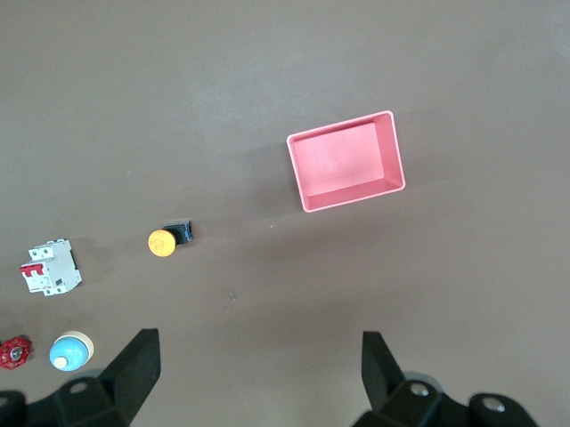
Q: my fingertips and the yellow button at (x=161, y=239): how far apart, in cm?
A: 35.7 cm, roughly.
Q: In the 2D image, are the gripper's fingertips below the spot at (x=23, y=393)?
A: No.
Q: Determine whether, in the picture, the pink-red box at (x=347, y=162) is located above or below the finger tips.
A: In the picture, the pink-red box at (x=347, y=162) is above the finger tips.
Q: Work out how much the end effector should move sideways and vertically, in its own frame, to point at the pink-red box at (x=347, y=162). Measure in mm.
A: Shift 107 mm right and 97 mm up.
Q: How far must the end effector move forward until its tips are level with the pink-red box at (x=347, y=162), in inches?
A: 14.9 in forward.
